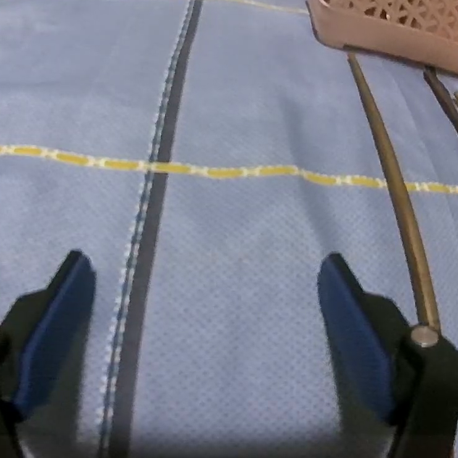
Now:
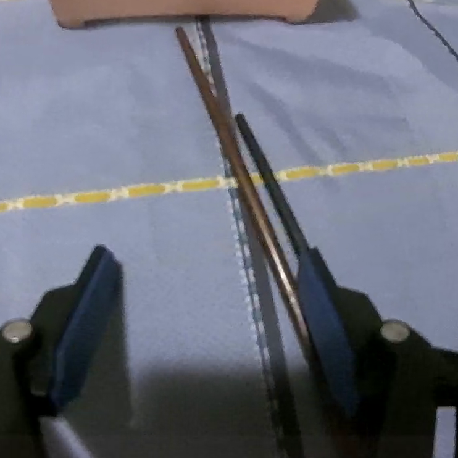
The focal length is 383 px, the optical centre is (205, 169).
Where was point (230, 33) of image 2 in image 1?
[452, 85]
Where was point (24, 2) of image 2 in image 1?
[276, 12]
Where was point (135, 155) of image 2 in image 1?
[426, 161]
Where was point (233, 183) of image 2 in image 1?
out of view
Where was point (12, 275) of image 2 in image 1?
[357, 239]
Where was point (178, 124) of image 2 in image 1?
[446, 146]
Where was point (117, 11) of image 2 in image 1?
[377, 45]
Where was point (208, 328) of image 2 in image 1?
out of view
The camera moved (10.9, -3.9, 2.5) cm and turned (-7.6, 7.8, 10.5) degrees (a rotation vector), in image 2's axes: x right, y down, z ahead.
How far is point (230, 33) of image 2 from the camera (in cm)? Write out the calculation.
Match in image 1: (452, 85)
Lens distortion: too large to triangulate
Estimated depth ≈ 19.7 cm
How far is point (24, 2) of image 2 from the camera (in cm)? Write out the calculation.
Match in image 1: (276, 12)
Lens distortion: too large to triangulate
Estimated depth ≈ 20.8 cm
